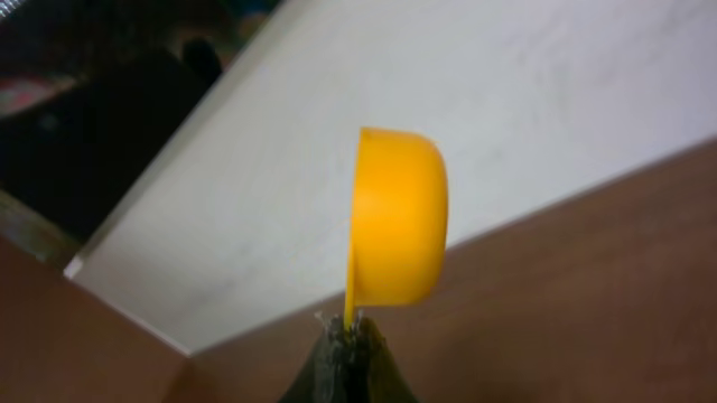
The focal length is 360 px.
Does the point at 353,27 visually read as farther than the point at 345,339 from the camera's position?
Yes

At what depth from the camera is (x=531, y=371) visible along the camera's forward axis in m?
0.329

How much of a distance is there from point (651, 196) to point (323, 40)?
15.35 inches

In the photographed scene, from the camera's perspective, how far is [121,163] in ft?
3.292

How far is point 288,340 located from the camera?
67.8 cm

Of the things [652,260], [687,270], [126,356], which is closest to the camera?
[687,270]

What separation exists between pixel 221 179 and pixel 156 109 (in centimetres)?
77.1

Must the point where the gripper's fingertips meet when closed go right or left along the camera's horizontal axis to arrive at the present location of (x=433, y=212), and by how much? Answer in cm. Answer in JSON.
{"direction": "right", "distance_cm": 2.1}

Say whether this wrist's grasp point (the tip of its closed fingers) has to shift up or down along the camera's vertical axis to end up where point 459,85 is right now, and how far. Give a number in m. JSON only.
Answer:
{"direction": "up", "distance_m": 0.165}

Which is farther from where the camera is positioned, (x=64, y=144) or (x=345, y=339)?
(x=64, y=144)

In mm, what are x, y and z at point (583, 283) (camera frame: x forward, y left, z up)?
(355, -224, -81)

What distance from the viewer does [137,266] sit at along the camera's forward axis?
80.0cm

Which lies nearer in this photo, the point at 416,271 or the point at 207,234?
the point at 416,271

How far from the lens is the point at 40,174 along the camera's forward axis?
86.8cm

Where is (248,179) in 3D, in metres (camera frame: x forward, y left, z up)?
(0.568, 0.168, 0.033)

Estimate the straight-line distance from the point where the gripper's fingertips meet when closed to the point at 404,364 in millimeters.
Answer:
385

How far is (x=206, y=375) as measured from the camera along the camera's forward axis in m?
0.820

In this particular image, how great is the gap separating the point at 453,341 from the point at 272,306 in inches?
17.51

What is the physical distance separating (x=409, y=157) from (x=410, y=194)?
0.040ft

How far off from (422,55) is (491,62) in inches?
2.87

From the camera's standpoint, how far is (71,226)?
0.867m

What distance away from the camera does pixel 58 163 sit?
900mm

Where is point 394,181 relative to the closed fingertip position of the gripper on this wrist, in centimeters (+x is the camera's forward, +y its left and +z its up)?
(0.0, -1.0, 4.0)

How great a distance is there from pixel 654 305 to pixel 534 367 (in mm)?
111

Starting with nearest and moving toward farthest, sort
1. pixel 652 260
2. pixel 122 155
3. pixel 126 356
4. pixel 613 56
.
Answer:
pixel 652 260 < pixel 613 56 < pixel 126 356 < pixel 122 155

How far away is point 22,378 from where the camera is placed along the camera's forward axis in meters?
0.748

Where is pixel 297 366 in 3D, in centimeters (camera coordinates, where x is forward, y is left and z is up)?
(59.6, 9.5, -27.2)
